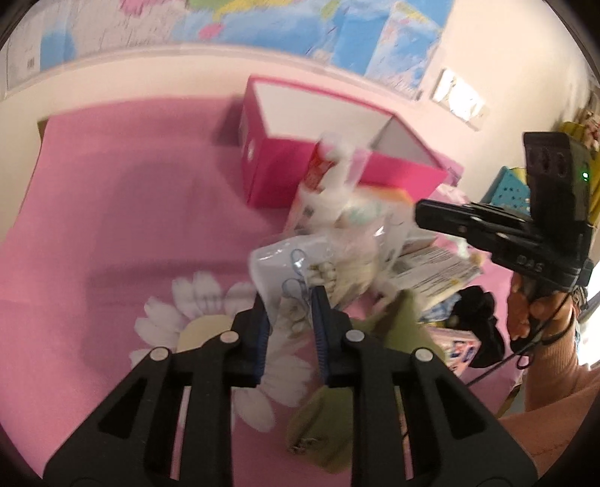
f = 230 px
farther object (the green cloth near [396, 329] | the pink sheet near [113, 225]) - the pink sheet
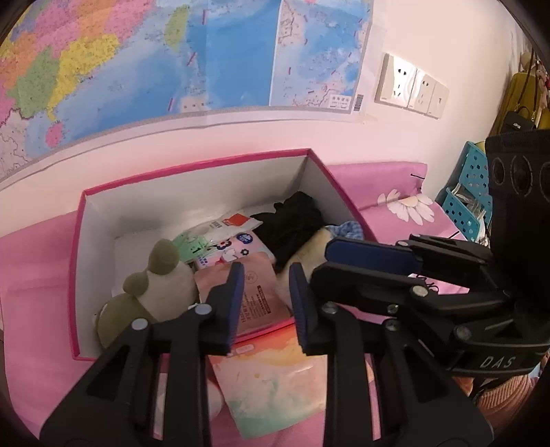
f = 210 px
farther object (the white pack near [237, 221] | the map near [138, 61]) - the white pack
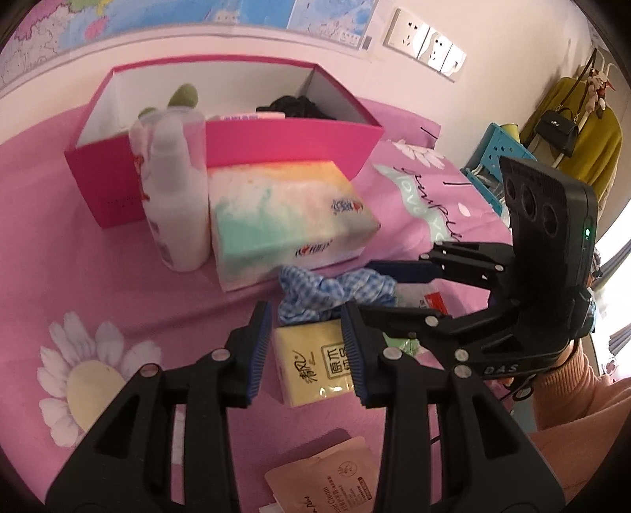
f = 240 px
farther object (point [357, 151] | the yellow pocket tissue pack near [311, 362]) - point [357, 151]
